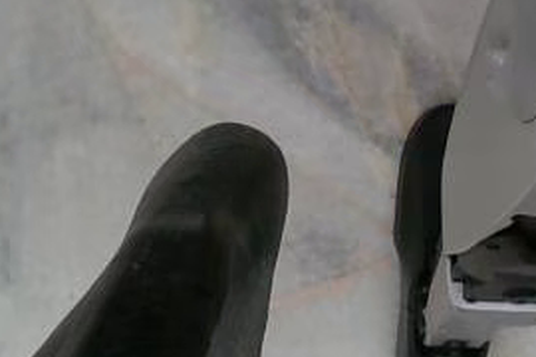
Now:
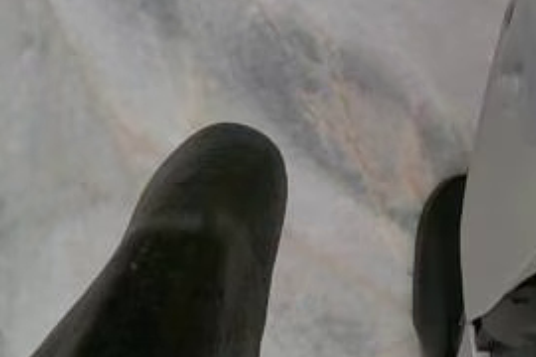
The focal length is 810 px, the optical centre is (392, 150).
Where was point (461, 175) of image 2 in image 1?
[445, 106]
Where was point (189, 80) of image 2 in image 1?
[184, 4]
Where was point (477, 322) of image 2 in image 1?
[453, 257]
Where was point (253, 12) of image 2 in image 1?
out of view
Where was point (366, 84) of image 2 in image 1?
[356, 13]
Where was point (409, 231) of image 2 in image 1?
[393, 155]
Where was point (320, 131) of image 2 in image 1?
[310, 58]
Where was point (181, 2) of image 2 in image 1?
out of view
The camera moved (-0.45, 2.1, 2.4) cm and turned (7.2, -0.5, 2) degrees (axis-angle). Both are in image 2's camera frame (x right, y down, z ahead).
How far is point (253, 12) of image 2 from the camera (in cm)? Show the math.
Match in image 1: out of view, so can't triangulate
Depth ≈ 53.5 cm
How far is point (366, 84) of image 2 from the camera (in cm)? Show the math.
Match in image 1: (356, 13)
Lens distortion: small
With the camera's turn undone = (356, 13) rotated by (-7.2, 0.5, -2) degrees = (361, 117)
Disparity in y = 117 - 84 = 33 px
Pixels from centre = 117 - 150 = -33 px
Depth = (focal length * move down - pixels from centre * move ahead) / disparity = (810 * 2.1 - (-33) * 2.4) / 33 = (1701 - (-79.2)) / 33 = 1780.2 / 33 = 53.9 cm
